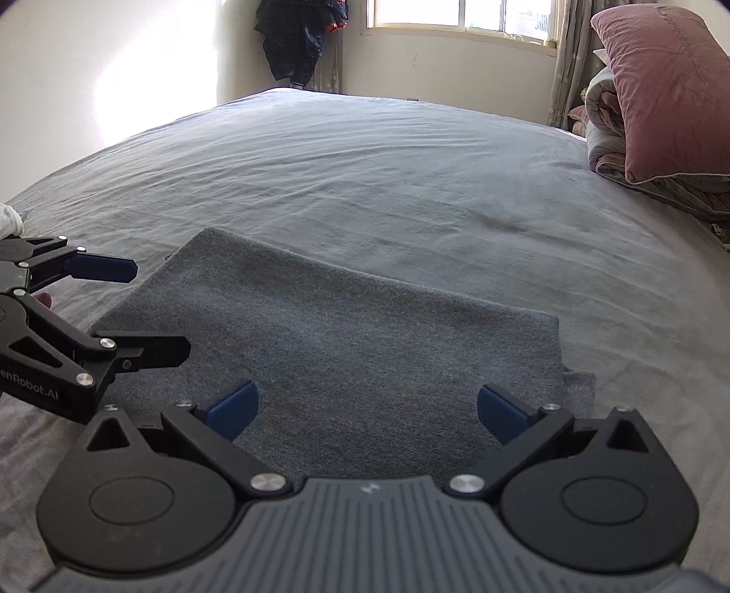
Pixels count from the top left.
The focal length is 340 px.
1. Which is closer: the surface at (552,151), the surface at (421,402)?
Going with the surface at (421,402).
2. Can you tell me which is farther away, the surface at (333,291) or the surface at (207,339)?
Probably the surface at (333,291).
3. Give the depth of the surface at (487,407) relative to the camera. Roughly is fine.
11 cm, roughly.
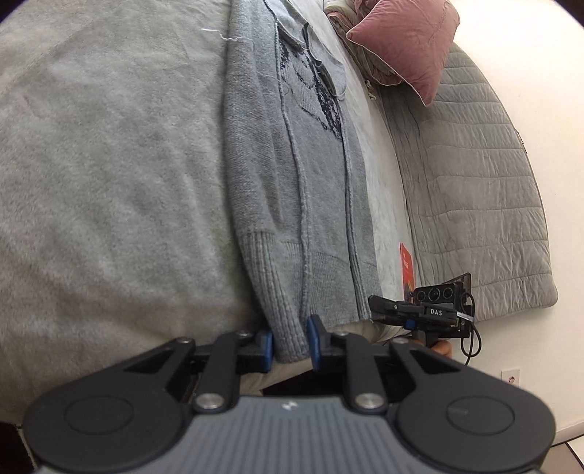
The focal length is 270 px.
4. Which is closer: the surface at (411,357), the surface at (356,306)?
Going with the surface at (411,357).
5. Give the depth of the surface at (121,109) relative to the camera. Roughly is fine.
8 cm, roughly.
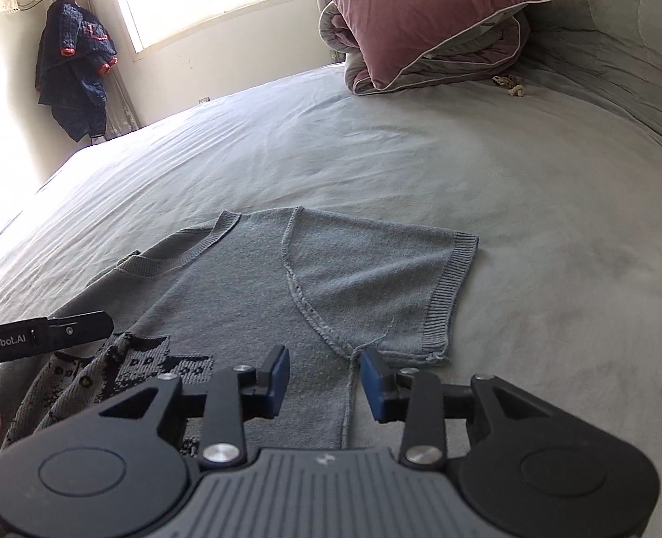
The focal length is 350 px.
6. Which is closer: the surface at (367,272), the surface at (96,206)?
Going with the surface at (367,272).
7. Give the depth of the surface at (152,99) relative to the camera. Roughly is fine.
210 cm, roughly.
